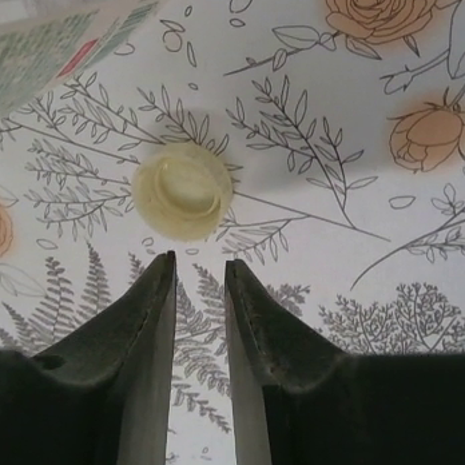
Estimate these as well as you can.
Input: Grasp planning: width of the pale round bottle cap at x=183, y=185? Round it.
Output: Approx. 3cm.
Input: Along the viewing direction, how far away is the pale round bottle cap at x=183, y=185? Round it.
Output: Approx. 17cm.
